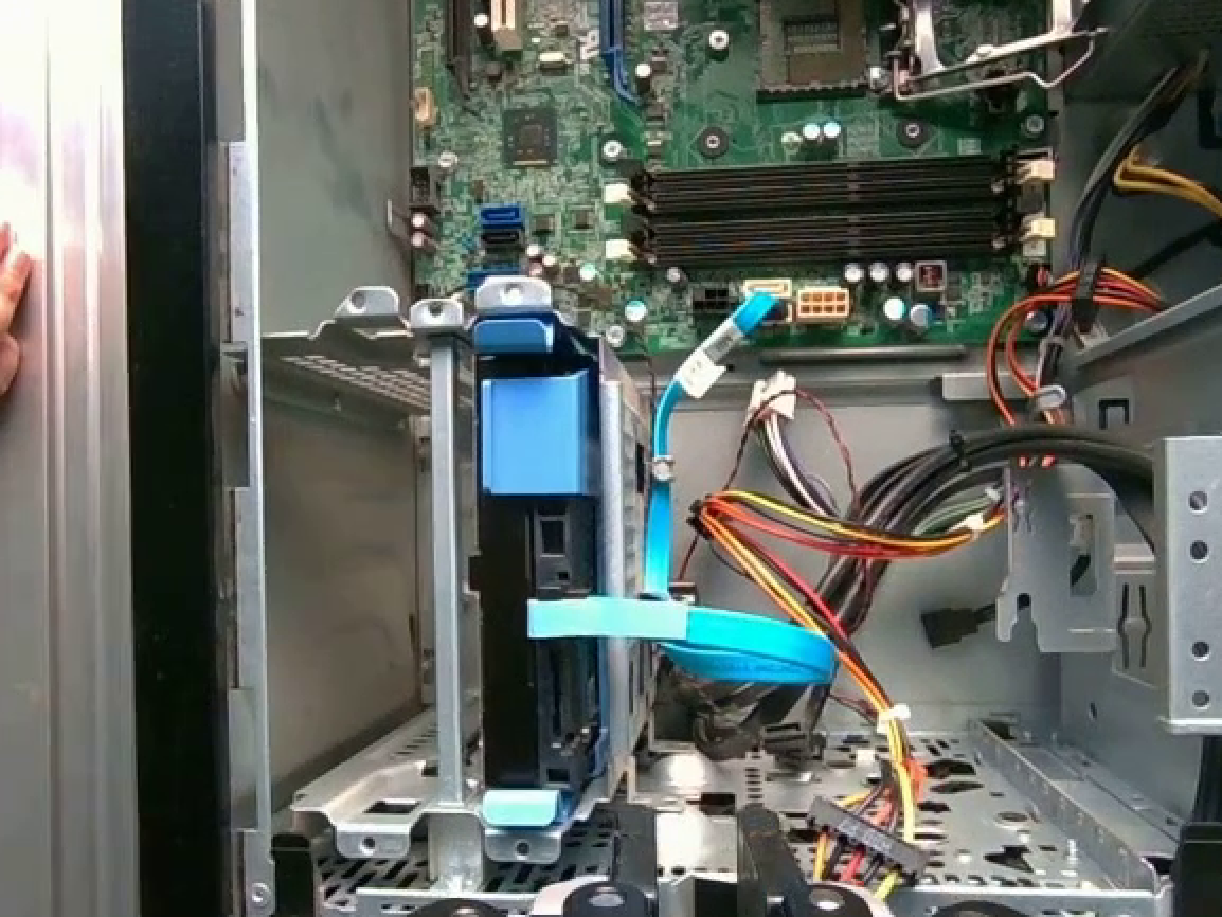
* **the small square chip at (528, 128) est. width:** 21 mm
